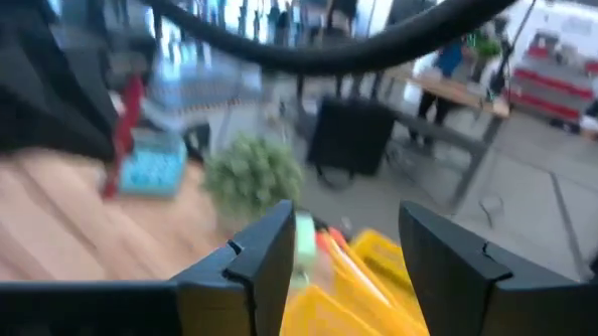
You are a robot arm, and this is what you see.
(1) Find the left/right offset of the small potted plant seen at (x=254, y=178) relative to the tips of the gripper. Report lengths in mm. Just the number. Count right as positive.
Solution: -101
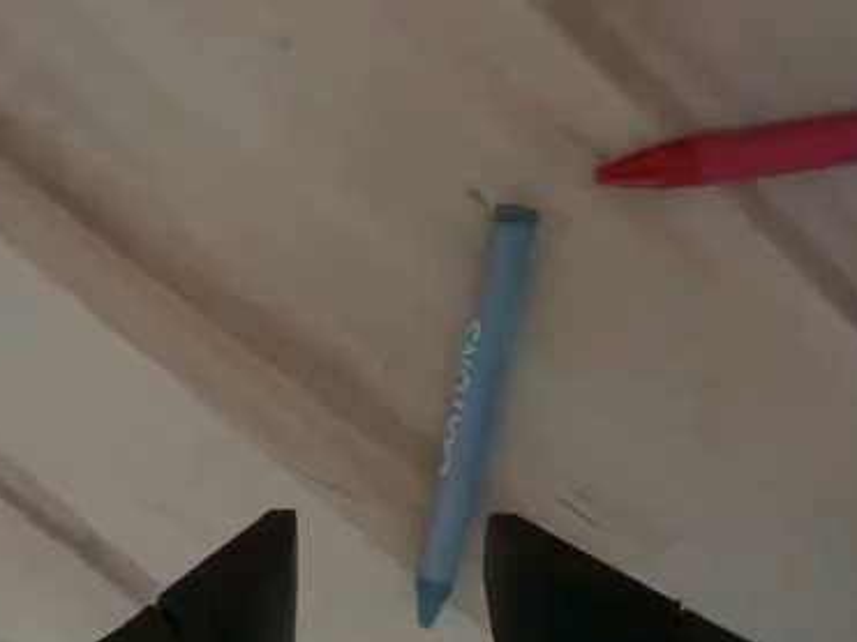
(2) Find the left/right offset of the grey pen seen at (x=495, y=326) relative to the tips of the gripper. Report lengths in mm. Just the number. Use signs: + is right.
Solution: +19
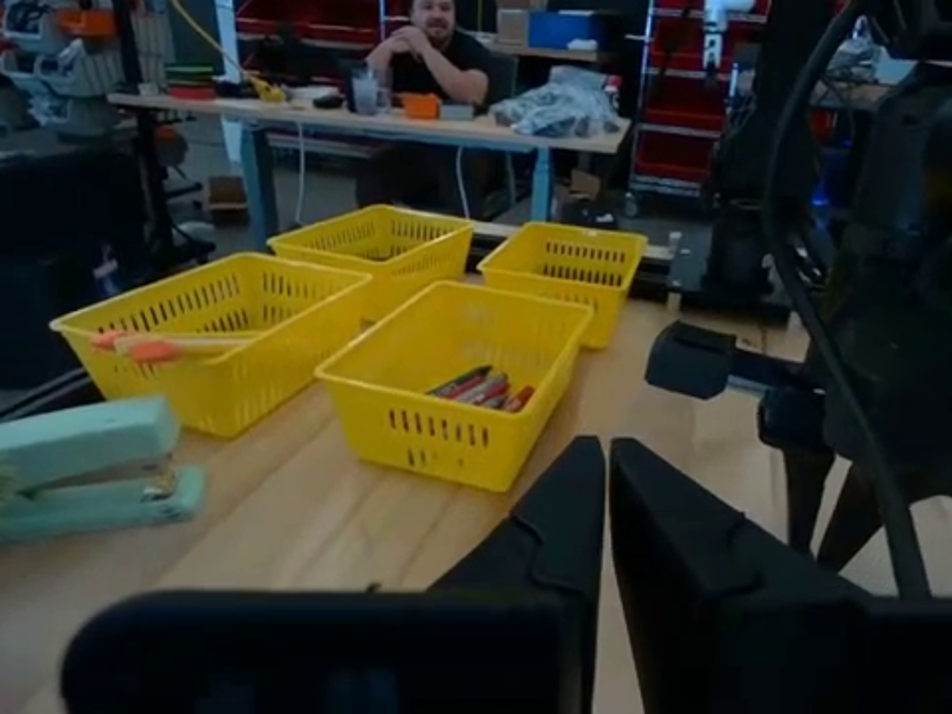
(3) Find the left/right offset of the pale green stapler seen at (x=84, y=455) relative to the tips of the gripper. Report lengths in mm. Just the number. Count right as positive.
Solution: -214
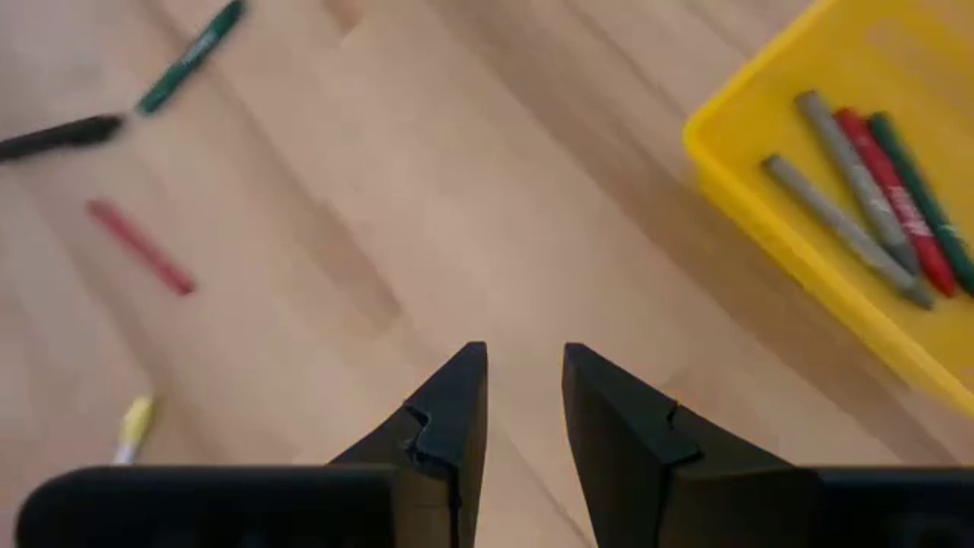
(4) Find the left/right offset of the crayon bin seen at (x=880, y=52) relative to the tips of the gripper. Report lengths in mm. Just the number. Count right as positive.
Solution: +156
